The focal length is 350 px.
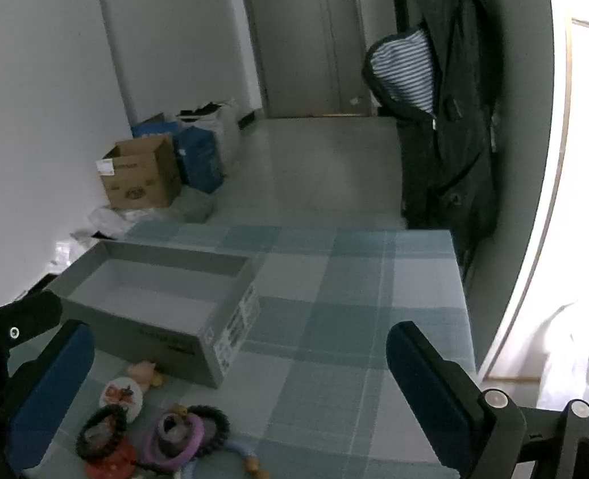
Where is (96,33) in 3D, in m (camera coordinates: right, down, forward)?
(-0.752, -0.814, 1.045)

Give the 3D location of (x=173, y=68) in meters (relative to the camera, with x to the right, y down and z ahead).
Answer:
(-0.610, -0.891, 1.592)

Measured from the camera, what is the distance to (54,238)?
3.333 feet

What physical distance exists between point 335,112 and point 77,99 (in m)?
1.863

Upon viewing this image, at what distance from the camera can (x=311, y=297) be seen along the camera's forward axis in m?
0.333

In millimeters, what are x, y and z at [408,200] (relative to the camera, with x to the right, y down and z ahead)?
(200, -65, 588)

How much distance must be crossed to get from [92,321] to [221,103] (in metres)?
1.567

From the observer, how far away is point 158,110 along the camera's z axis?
1.532 m

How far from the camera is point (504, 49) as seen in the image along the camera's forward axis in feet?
1.322

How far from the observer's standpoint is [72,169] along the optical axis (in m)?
1.062

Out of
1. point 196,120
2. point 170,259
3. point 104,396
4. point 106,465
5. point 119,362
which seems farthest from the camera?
point 196,120

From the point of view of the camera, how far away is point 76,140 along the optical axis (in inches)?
41.71

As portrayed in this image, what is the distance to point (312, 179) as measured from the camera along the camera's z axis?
1.592m

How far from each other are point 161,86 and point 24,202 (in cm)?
93.5

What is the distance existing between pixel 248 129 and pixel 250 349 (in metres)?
2.306

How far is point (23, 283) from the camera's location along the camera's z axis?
2.944 feet

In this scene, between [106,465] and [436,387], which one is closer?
[436,387]

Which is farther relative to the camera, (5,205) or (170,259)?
(5,205)

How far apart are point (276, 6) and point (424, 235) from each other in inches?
94.04

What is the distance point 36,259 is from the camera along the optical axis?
3.118ft

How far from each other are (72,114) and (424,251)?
1.231 m

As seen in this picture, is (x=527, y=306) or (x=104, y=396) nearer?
(x=104, y=396)

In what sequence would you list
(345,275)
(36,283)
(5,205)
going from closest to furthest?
(345,275)
(5,205)
(36,283)
